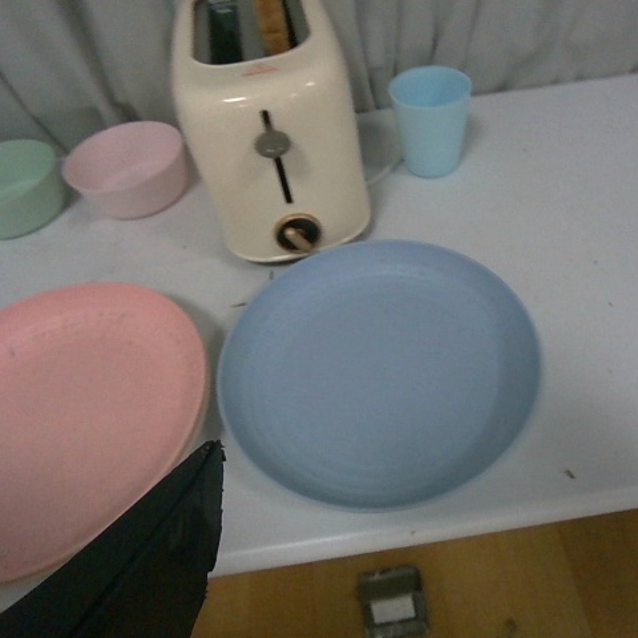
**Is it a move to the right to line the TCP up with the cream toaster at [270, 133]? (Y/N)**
N

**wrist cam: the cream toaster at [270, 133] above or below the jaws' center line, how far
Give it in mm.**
Target offset 3 mm up.

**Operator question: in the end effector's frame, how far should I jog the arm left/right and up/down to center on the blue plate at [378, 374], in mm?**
Move 7 mm left and 154 mm down.

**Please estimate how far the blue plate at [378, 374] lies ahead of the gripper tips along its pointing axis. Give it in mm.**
Approx. 240 mm.

